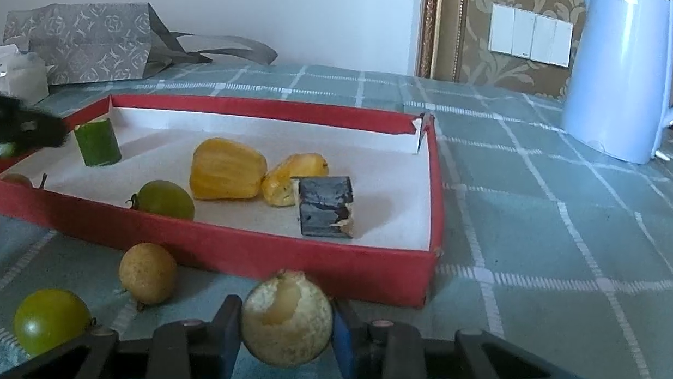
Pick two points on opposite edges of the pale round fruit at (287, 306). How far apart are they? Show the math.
Physical size ~ 2.9 cm
Edge pixels: (287, 271), (287, 367)
Size in the image = 367 - 271 = 96 px
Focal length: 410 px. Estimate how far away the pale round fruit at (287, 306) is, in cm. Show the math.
Distance = focal length * physical size / size in the image = 410 * 2.9 / 96 = 12.4 cm
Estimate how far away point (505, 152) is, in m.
0.36
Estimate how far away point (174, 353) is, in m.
0.08
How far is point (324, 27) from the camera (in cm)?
75.2
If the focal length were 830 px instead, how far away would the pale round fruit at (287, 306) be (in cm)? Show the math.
Distance = focal length * physical size / size in the image = 830 * 2.9 / 96 = 25.1 cm
